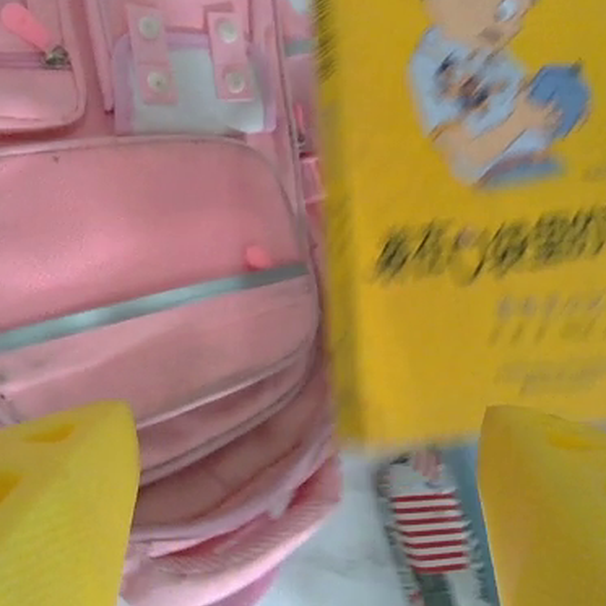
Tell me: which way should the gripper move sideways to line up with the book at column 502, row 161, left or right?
right
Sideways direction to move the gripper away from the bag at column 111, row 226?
right
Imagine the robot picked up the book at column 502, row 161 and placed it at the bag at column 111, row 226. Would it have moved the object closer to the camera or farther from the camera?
farther
